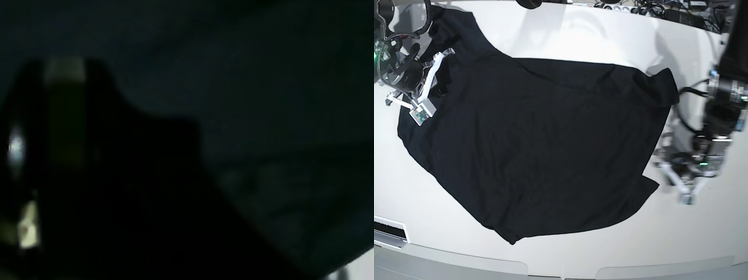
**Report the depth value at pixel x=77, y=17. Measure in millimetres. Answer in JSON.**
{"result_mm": 200}

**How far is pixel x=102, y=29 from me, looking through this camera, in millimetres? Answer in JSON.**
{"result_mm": 202}

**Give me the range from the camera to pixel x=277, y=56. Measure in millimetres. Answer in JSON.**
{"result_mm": 218}

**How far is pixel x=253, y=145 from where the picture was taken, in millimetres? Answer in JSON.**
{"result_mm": 224}

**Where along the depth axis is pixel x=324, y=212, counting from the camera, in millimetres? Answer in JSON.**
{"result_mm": 237}

